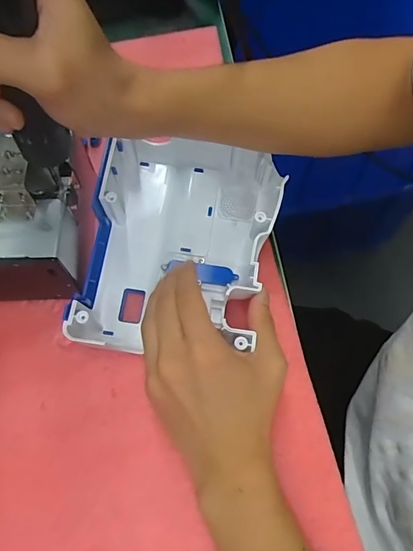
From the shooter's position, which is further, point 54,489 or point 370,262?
point 370,262

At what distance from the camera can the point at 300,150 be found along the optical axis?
0.310m

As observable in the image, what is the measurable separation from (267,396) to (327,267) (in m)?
1.020

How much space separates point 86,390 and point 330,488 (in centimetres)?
19.2

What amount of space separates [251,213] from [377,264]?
97.5 centimetres

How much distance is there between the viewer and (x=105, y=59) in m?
0.204

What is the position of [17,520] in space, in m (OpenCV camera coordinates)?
(-0.129, 0.167, 0.277)

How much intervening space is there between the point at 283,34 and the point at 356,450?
0.827 m

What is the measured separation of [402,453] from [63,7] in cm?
39.4

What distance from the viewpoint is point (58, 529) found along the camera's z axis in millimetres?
274

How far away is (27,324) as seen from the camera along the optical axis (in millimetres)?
327

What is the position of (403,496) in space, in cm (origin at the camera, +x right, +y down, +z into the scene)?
(16.9, 18.9, 34.7)

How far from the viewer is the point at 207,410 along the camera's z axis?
25.2 centimetres

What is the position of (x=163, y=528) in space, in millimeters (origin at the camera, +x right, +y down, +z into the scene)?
(-29, 171, 275)

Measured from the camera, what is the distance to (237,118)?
0.263 meters

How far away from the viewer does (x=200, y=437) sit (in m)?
0.250

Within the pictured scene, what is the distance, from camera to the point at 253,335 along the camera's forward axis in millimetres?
281

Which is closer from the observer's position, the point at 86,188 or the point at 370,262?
the point at 86,188

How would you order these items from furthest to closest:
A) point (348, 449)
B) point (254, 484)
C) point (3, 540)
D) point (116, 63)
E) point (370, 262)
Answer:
point (370, 262)
point (348, 449)
point (3, 540)
point (254, 484)
point (116, 63)

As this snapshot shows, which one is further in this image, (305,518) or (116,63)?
(305,518)

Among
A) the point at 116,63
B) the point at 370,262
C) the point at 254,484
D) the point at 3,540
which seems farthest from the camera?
the point at 370,262

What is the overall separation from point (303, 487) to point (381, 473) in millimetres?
130

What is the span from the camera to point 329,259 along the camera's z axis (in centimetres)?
121.6
